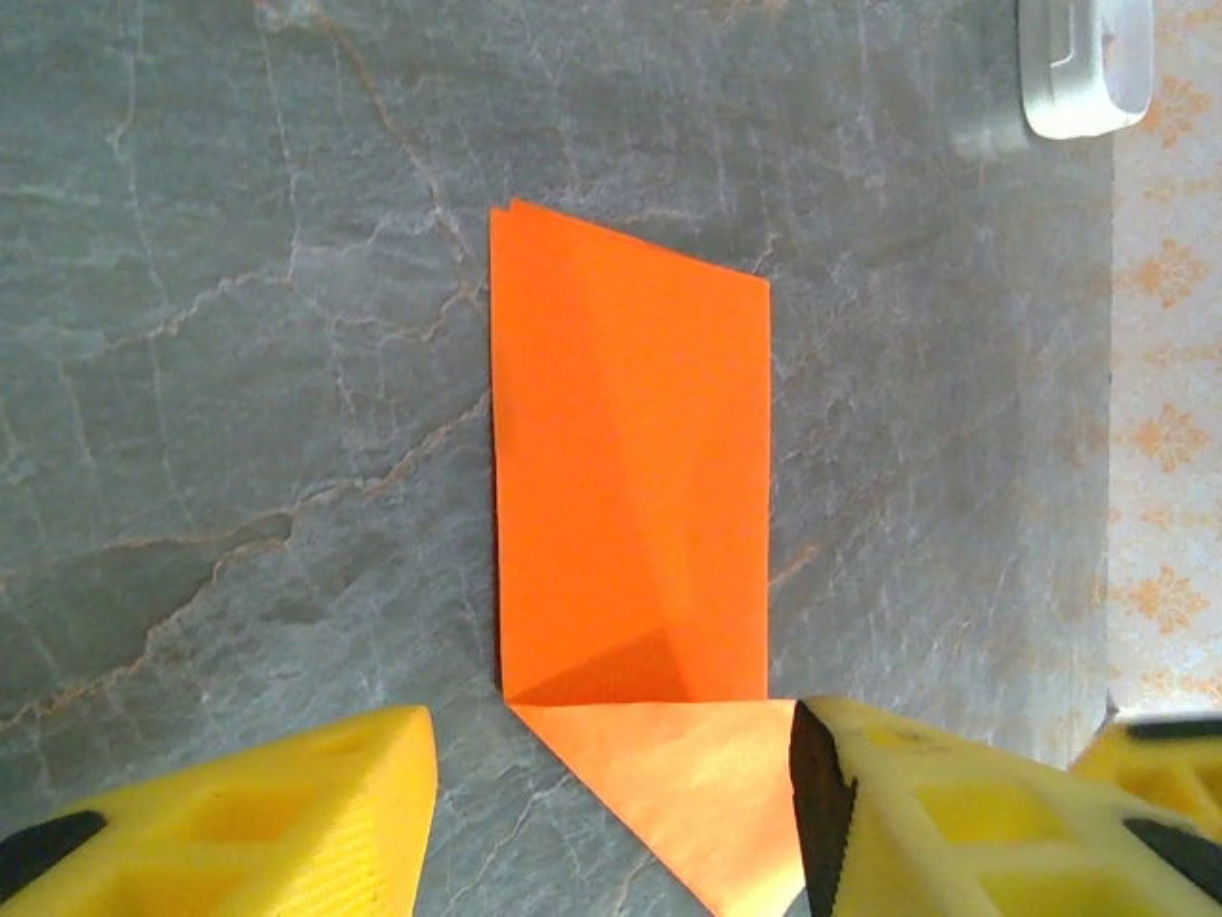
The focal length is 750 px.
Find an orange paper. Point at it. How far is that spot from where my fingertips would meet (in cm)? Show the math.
Where the fingertips would meet: pixel (611, 738), depth ~ 9.4 cm
Orange paper: pixel (631, 344), depth ~ 17.4 cm
Forward = object depth - fingertip depth = 17.4 - 9.4 = 8.0 cm
Right of the fingertips ~ 0.6 cm
Down from the fingertips ~ -6.1 cm
Total distance = sqrt(forward**2 + right**2 + down**2) = sqrt(8.0**2 + 0.6**2 + (-6.1)**2) = 10.1 cm
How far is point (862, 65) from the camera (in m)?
0.264
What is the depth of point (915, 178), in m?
0.302
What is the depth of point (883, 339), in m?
0.280
